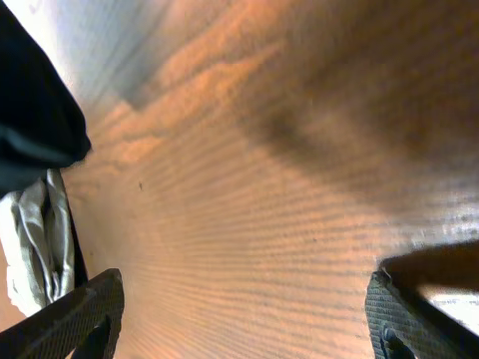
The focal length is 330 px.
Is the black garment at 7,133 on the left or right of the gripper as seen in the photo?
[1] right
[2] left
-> [2]
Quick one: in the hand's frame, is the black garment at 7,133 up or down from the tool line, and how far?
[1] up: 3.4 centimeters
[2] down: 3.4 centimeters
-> [1]
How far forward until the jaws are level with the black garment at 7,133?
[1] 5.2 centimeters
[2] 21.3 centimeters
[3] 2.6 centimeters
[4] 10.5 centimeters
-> [1]
